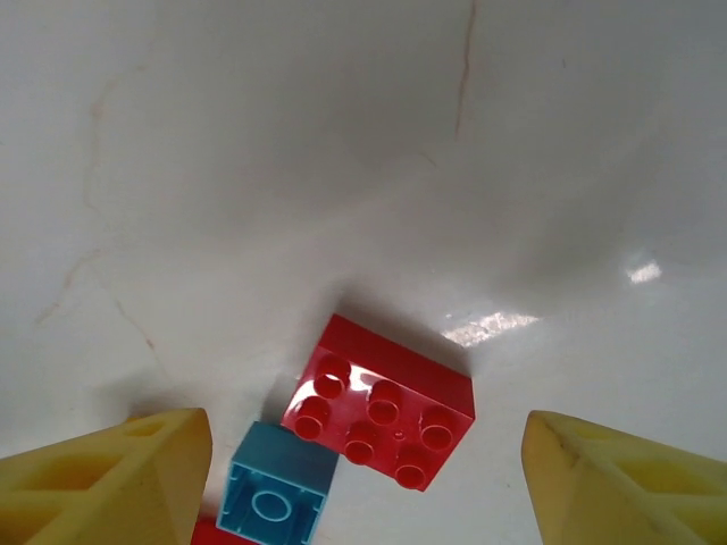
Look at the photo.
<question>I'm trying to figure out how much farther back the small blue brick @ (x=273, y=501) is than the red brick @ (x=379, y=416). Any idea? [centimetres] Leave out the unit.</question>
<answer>2.3</answer>
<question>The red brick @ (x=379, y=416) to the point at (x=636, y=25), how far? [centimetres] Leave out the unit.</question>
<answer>11.3</answer>
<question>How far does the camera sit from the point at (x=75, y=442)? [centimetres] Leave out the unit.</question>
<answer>7.4</answer>
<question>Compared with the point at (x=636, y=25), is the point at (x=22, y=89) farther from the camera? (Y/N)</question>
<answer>Y</answer>
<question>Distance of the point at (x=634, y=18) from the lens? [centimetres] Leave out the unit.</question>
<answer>9.9</answer>
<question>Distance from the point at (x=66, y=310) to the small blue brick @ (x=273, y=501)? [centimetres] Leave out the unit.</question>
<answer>9.7</answer>
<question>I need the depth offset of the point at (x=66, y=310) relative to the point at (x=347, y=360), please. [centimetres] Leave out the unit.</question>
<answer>3.4</answer>
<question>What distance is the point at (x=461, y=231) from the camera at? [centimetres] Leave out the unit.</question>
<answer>12.2</answer>
